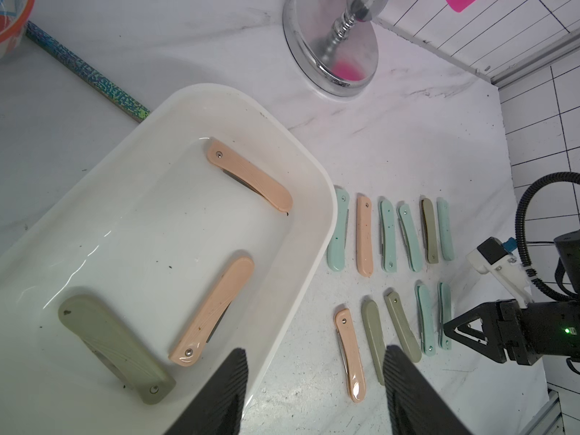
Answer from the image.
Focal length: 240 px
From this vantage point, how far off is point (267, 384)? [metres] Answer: 0.248 metres
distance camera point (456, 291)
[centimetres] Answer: 41.8 centimetres
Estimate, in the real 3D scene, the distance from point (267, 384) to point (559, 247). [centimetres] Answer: 34.8 centimetres
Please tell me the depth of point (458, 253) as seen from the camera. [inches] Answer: 17.1 inches
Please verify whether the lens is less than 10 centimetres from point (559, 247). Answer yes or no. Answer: no
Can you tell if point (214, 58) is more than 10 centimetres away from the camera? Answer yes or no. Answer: yes
